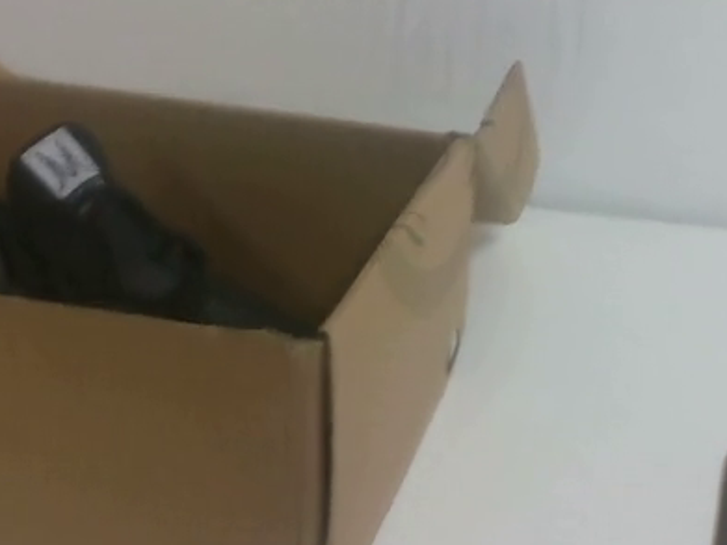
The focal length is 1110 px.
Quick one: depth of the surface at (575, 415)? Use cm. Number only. 53.5
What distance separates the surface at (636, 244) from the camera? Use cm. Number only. 72.8
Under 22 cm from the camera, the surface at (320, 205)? No.
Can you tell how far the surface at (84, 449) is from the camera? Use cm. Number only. 37.1
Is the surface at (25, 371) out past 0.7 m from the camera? No.
